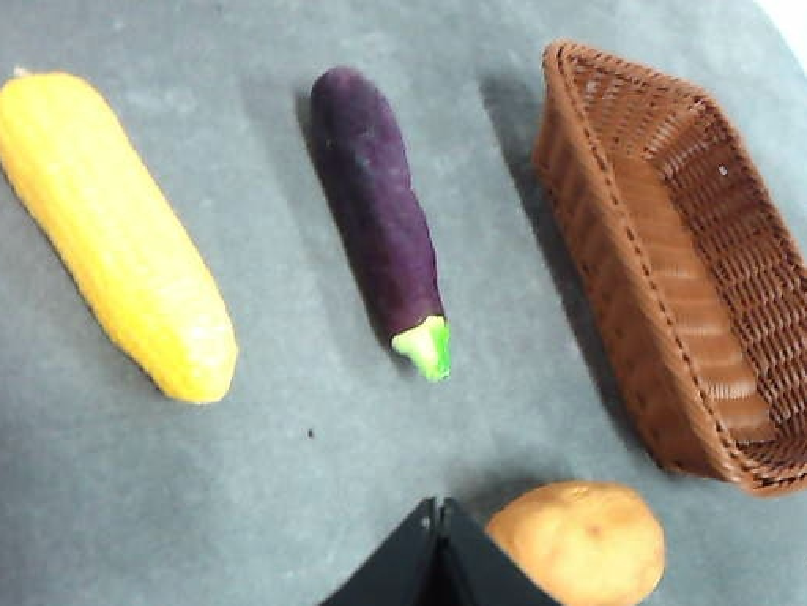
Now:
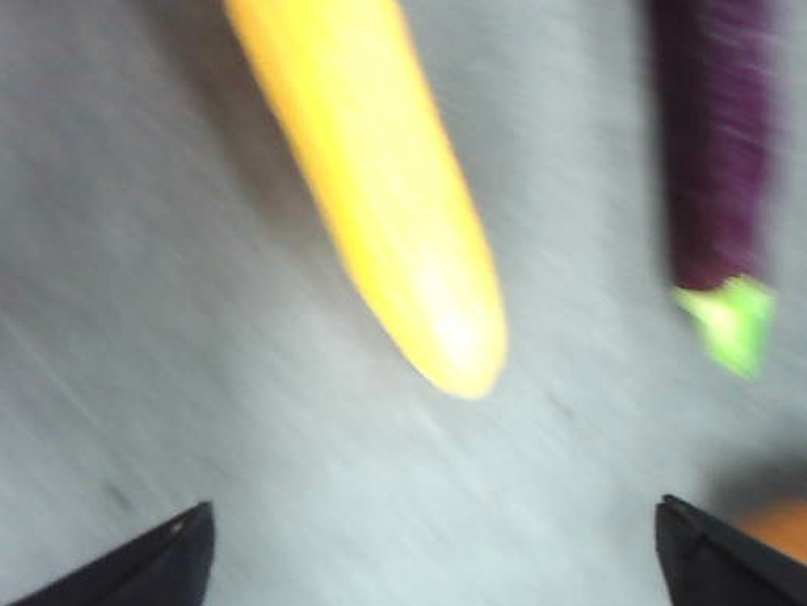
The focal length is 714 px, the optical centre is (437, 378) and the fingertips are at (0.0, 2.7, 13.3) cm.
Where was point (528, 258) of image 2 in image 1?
[268, 327]
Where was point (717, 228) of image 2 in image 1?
[403, 286]
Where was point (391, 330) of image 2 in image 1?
[138, 350]
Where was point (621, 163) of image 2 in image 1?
[326, 263]
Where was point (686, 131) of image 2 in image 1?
[364, 231]
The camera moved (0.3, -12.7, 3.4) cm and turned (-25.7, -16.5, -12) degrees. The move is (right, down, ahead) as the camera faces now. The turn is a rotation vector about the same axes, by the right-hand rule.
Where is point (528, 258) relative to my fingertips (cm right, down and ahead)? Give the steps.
Match in image 1: (268, 327)
Lens distortion: small
With the camera's turn undone = (268, 327) rotated by (25.7, 16.5, 12) degrees = (523, -42)
Shift in y = -42 − 258 = -300 px
Pixels from centre = -42 − 378 = -420 px
Depth = (focal length × move down − pixels from centre × move ahead) ÷ shift = (714 × (-12.7) − (-420) × 3.4) ÷ (-300) = (-9067.8 − (-1428)) ÷ (-300) = -7639.8 ÷ (-300) = 25.5 cm
Right of the camera = (x − centre x) × depth ÷ focal length = (528 − 437) × 25.5 ÷ 714 = 3.2 cm
Down from the camera = (y − centre y) × depth ÷ focal length = (258 − 378) × 25.5 ÷ 714 = -4.3 cm
From the fingertips = (right, down, depth) − fingertips = (3.2, -4.3, 25.5) − (0.0, 2.7, 13.3) = (3.2, -7.0, 12.2) cm
Would the fingertips close on that exact spot? no
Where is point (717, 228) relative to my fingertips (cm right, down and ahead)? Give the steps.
Match in image 1: (403, 286)
Lens distortion: small
With the camera's turn undone = (403, 286) rotated by (25.7, 16.5, 12) degrees = (692, -79)
Shift in y = -79 − 228 = -307 px
Pixels from centre = -79 − 378 = -457 px
Depth = (focal length × move down − pixels from centre × move ahead) ÷ shift = (714 × (-12.7) − (-457) × 3.4) ÷ (-307) = (-9067.8 − (-1553.8)) ÷ (-307) = -7514 ÷ (-307) = 24.5 cm
Right of the camera = (x − centre x) × depth ÷ focal length = (717 − 437) × 24.5 ÷ 714 = 9.6 cm
Down from the camera = (y − centre y) × depth ÷ focal length = (228 − 378) × 24.5 ÷ 714 = -5.1 cm
From the fingertips = (right, down, depth) − fingertips = (9.6, -5.1, 24.5) − (0.0, 2.7, 13.3) = (9.6, -7.8, 11.2) cm
Would the fingertips close on that exact spot? no
